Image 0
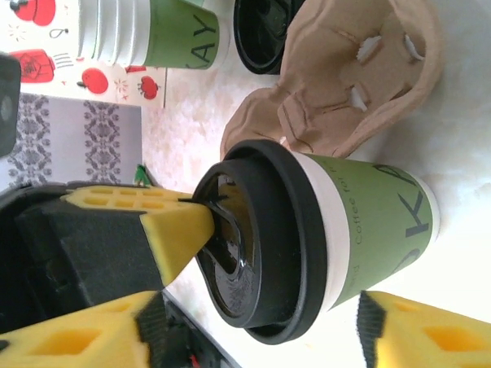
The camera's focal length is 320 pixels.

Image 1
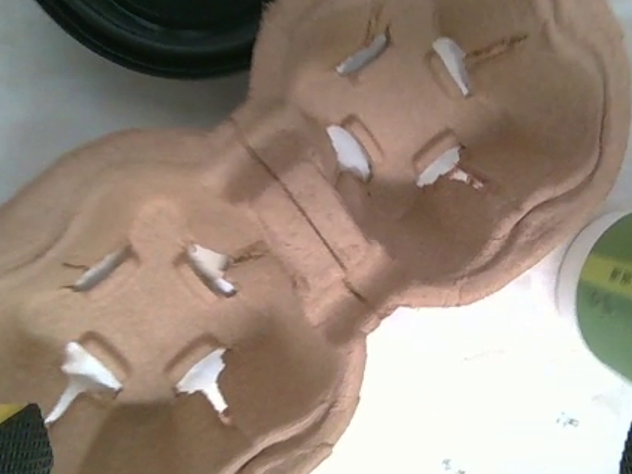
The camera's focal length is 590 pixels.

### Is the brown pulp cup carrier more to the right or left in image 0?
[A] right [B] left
[A] right

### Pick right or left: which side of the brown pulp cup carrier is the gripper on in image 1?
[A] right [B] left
[B] left

